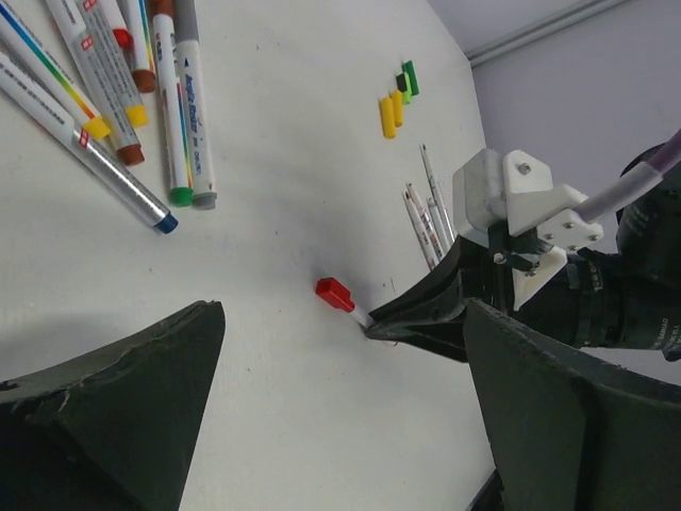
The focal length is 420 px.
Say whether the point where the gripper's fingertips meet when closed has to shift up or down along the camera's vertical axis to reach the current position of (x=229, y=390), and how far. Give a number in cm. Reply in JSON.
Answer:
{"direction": "down", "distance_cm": 4.9}

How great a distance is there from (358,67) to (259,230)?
0.240 m

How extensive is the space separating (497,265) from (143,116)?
197 millimetres

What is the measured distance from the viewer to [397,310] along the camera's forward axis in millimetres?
306

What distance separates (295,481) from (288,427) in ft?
0.100

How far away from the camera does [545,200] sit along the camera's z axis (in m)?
0.171

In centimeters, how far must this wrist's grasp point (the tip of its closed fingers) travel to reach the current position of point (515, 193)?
9.7

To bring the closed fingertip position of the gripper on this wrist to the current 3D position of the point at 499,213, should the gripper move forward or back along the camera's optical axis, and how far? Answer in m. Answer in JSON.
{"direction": "forward", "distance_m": 0.035}

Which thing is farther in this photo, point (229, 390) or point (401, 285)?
point (401, 285)

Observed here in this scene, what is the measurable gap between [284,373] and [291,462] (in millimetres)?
50

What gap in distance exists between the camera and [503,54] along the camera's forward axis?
2.795 ft

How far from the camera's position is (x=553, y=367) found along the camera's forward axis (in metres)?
0.086

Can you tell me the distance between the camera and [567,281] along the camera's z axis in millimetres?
241

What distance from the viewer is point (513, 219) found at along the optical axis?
0.590ft

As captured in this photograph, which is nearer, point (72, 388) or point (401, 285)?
point (72, 388)

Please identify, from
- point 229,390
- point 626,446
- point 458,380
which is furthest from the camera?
point 458,380

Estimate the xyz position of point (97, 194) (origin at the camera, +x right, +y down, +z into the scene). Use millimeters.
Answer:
(-104, -28, 176)

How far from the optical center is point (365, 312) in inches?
12.99

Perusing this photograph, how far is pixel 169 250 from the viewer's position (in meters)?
0.200

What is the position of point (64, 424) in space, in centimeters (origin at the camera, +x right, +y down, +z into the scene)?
(-4.5, 2.7, 6.7)

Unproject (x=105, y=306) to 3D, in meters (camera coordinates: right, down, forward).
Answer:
(-0.097, 0.019, 0.171)

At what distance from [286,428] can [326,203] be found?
161mm

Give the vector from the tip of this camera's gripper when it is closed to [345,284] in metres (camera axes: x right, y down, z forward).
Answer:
(0.003, 0.001, 0.170)

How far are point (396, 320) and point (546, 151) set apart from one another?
0.664 metres

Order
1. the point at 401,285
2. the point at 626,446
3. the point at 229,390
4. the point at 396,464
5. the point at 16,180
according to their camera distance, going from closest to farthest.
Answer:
the point at 626,446 → the point at 16,180 → the point at 229,390 → the point at 396,464 → the point at 401,285

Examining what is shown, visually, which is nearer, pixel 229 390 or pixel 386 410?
pixel 229 390

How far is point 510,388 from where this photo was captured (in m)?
0.107
